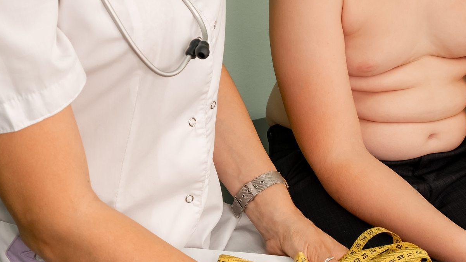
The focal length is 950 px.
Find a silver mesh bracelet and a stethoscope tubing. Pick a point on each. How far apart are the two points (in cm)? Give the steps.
Silver mesh bracelet: at (255, 190), depth ≈ 107.5 cm
Stethoscope tubing: at (123, 28), depth ≈ 80.0 cm
Difference in the image plane ≈ 17.5 cm
Depth difference = 107.5 - 80.0 = 27.5 cm
Straight-line distance = √(difference in the image plane² + depth difference²) = √(17.5² + 27.5²) = 32.6 cm
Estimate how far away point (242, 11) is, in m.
1.439
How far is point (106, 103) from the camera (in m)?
0.845
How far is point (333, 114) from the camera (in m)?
1.104
